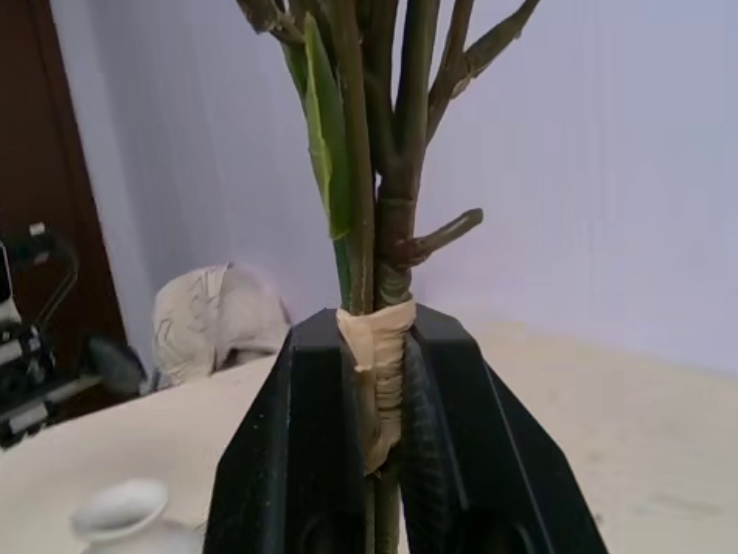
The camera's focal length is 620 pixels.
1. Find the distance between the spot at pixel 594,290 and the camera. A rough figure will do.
76 centimetres
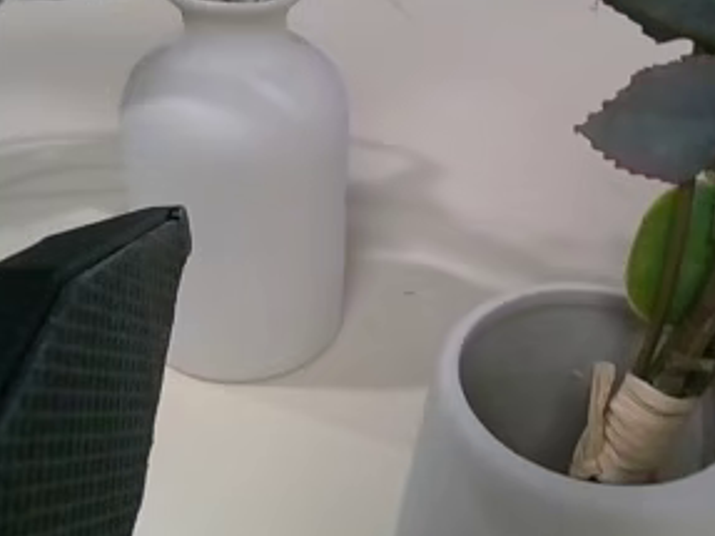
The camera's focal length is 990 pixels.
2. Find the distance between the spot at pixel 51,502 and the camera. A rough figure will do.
7 centimetres
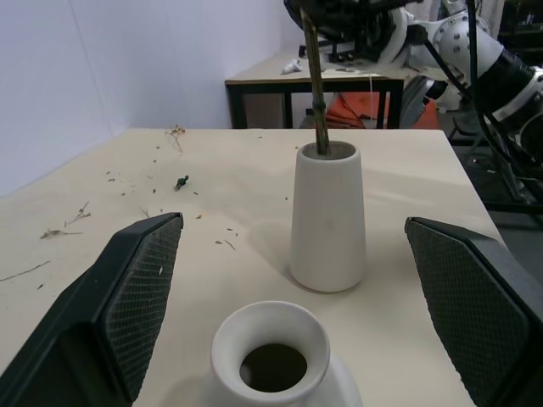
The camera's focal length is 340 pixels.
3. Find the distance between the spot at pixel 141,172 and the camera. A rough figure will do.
62 centimetres
